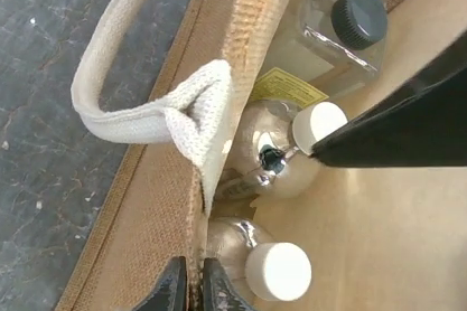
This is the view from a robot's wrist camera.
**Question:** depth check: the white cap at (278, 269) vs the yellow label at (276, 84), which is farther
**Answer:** yellow label

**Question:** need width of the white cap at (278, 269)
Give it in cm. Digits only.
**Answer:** 3.5

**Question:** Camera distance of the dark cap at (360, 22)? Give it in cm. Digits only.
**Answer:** 26.2

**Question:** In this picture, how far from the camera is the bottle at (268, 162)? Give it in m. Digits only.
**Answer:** 0.288

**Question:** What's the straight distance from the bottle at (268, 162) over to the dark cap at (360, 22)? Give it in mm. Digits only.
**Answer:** 101

